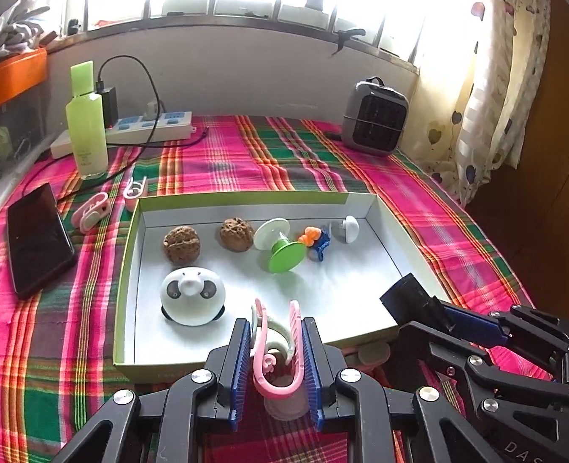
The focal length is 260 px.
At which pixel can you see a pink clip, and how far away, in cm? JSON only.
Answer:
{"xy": [274, 366], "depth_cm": 10.5}

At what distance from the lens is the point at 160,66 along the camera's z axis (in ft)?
1.384

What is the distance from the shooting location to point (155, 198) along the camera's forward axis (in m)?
0.202

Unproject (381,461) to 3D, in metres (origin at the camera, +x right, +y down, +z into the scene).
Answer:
(0.023, 0.051, 0.039)

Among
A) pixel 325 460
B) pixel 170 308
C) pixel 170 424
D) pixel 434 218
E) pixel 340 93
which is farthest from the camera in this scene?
pixel 340 93

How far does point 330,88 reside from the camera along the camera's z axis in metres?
0.574

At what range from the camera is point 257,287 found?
0.196m

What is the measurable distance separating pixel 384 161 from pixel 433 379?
0.392 m

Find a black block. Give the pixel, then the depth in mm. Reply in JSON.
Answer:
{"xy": [408, 294], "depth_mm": 130}

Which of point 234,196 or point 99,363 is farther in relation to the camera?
point 234,196

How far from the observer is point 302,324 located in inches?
4.33

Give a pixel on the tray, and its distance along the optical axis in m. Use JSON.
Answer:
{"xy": [126, 268], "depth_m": 0.151}

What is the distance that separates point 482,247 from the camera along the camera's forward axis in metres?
0.319

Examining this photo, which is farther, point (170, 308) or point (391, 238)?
point (391, 238)

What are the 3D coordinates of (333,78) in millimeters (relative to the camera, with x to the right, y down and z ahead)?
(123, -381, 559)

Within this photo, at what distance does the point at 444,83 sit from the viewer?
1.763 feet

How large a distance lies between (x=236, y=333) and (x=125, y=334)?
0.082m

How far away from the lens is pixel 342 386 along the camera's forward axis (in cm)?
6.9

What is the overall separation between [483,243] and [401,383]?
303mm

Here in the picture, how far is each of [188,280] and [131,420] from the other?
0.377 feet
